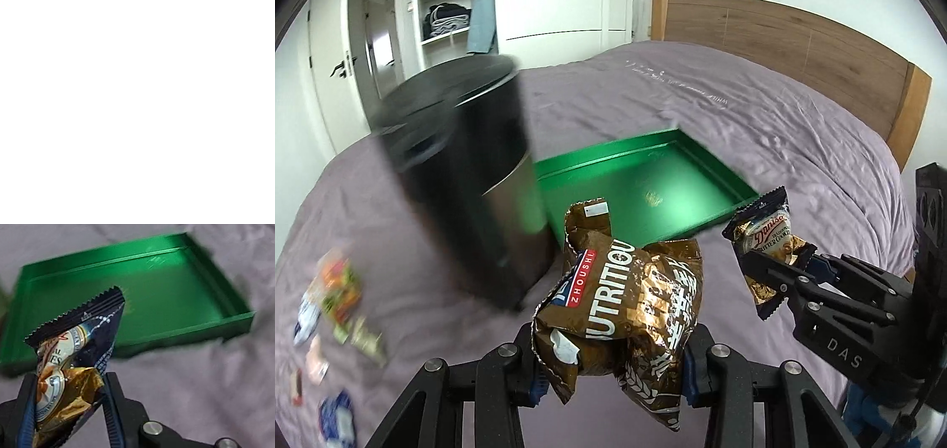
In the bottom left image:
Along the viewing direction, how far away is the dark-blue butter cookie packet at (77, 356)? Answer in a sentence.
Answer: The depth of the dark-blue butter cookie packet at (77, 356) is 104 millimeters.
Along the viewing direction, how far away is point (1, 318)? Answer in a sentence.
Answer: The depth of point (1, 318) is 302 millimeters.
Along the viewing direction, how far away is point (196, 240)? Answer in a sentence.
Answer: The depth of point (196, 240) is 397 millimeters.
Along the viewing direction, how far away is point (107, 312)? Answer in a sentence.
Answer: The depth of point (107, 312) is 114 millimeters.
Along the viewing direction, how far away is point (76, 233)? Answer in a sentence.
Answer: The depth of point (76, 233) is 505 millimeters.
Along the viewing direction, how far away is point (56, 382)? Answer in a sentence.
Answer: The depth of point (56, 382) is 96 millimeters.
